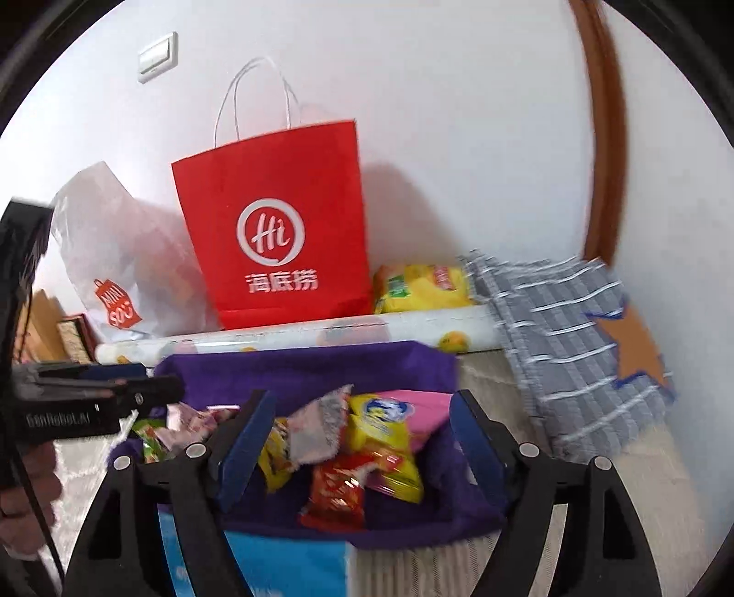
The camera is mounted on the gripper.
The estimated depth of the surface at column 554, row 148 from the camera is 316 millimetres.
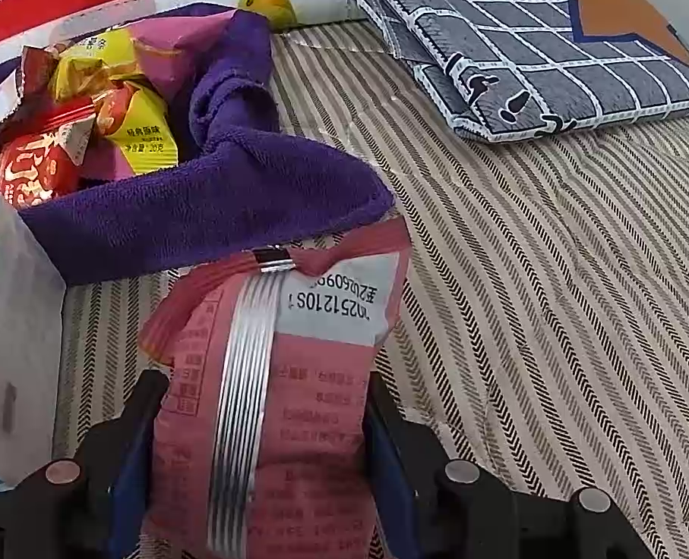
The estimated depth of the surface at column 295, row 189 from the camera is 165 millimetres.
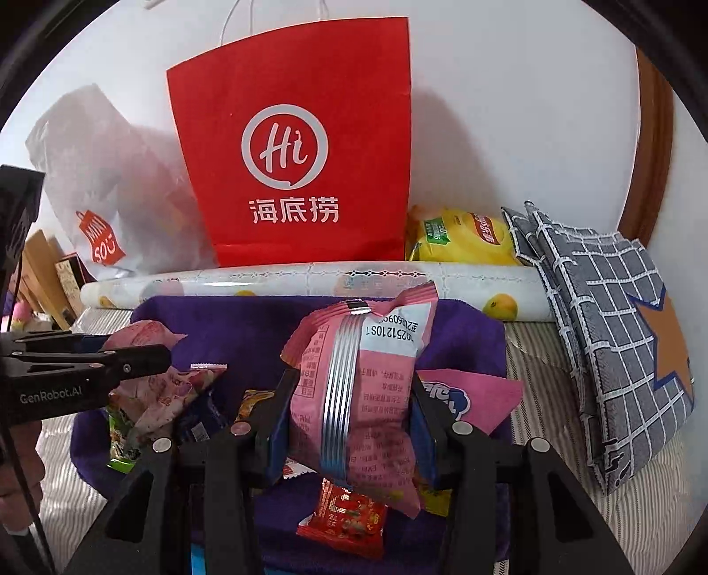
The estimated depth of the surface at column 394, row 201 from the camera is 232 millimetres.
